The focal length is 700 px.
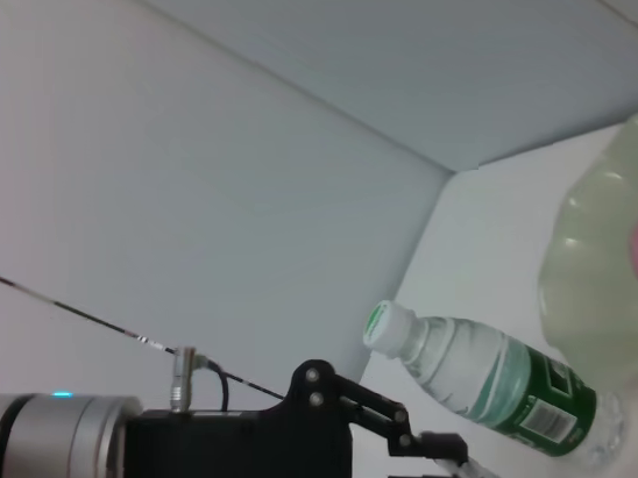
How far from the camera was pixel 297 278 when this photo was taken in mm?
885

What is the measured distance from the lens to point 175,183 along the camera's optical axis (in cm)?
84.2

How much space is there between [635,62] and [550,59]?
2.76 inches

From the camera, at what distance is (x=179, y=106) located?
84.0cm

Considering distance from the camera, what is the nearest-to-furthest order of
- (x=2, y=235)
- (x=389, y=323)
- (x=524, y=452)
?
1. (x=389, y=323)
2. (x=524, y=452)
3. (x=2, y=235)

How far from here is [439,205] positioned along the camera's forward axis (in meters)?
0.912

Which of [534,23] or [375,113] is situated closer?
[534,23]

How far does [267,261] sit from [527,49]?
41.4 cm

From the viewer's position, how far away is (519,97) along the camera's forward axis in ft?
2.207

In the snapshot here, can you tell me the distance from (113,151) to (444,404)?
1.749 feet

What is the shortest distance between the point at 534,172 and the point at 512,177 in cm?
4.2

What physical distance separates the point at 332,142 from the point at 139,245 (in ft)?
0.879

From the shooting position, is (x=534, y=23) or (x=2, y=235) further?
(x=2, y=235)

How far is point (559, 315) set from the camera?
1.609ft

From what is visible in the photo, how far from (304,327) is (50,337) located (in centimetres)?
29.4

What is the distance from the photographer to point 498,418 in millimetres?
435

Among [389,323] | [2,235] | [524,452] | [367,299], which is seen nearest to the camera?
[389,323]

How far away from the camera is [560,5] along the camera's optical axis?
0.529 meters

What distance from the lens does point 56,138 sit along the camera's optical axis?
0.806 m

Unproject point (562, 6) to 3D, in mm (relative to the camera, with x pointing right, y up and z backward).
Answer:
(184, 176, -529)

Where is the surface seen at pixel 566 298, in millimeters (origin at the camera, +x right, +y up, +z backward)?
(175, -42, -499)

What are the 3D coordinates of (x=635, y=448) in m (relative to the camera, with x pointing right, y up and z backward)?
(0.197, -0.130, -0.440)
